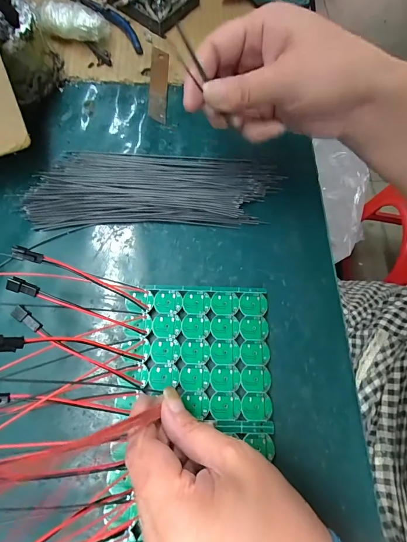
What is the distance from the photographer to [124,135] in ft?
1.071

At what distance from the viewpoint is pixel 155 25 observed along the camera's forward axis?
36.2cm

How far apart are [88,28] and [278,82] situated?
24.0 cm

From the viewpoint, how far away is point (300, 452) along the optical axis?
23.6 centimetres

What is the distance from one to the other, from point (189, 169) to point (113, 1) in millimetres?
227

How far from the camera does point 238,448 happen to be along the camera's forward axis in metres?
0.185

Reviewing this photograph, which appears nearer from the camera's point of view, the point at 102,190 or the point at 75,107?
the point at 102,190

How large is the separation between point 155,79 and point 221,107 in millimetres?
166

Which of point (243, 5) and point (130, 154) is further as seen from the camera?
point (243, 5)

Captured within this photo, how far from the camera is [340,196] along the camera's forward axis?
614 mm

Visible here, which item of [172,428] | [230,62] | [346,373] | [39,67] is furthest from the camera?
[39,67]

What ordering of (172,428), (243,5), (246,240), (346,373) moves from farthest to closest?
(243,5), (246,240), (346,373), (172,428)

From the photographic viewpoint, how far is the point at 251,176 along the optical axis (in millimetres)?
309

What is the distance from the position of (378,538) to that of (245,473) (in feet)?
0.400

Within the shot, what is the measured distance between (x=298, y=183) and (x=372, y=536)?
26.9 centimetres

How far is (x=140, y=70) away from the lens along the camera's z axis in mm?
352

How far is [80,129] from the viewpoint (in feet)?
1.061

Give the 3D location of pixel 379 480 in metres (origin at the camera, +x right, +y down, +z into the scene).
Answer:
(0.139, 0.166, 0.267)

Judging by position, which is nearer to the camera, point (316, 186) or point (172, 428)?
point (172, 428)

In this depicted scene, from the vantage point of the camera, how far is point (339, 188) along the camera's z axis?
1.992 feet

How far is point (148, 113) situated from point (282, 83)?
173 mm

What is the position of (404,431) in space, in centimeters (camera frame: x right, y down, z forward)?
(15.5, 12.4, 26.0)

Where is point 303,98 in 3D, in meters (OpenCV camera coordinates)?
(0.062, -0.108, 0.211)
